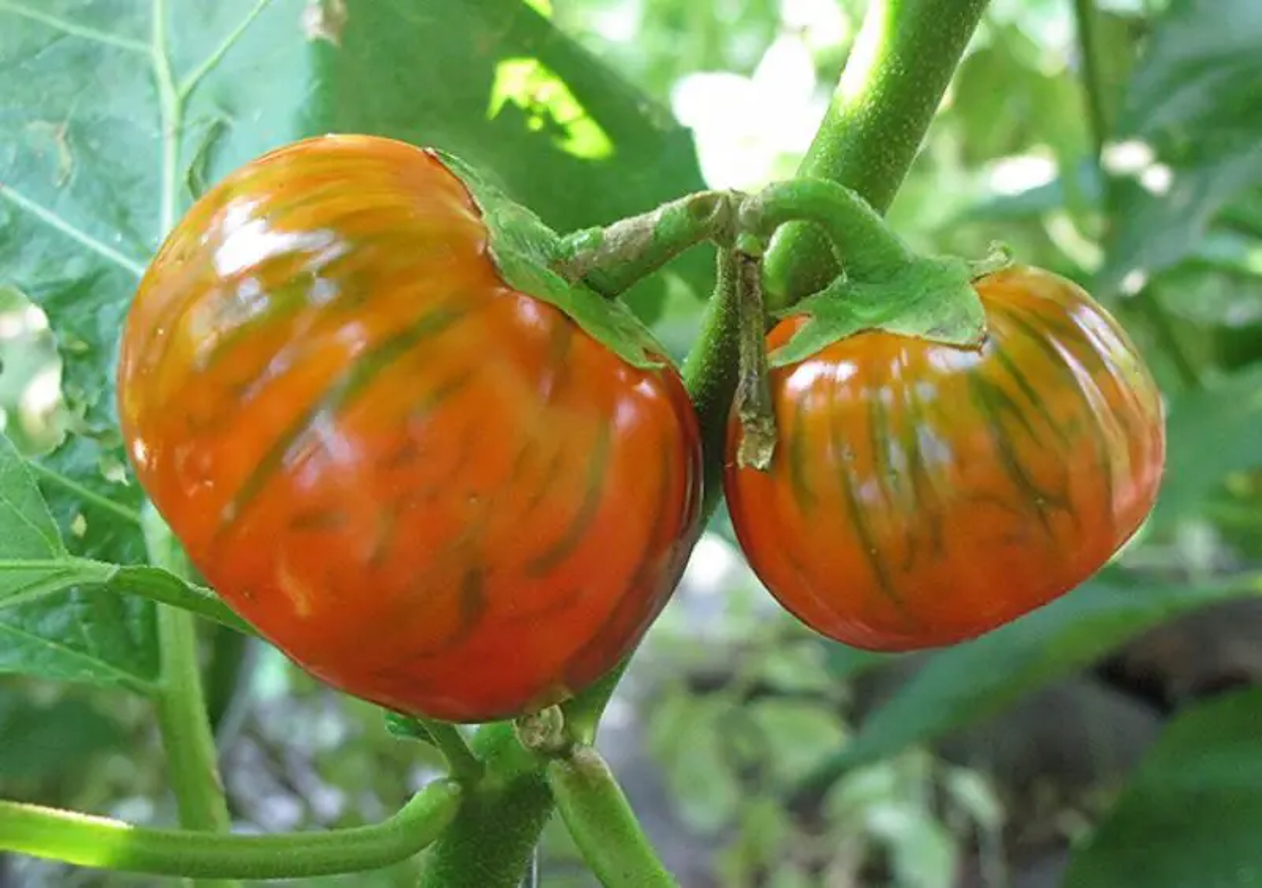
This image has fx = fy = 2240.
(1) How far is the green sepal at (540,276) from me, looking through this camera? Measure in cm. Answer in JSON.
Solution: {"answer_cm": 22.3}
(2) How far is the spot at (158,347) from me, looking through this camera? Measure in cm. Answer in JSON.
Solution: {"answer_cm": 21.9}
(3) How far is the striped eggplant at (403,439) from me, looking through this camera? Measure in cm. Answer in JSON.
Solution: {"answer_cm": 21.1}
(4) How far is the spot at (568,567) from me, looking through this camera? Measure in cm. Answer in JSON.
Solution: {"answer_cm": 21.7}
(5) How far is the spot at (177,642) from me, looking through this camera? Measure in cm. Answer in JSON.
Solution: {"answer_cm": 32.9}
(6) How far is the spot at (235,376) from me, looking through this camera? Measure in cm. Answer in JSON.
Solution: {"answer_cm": 21.5}
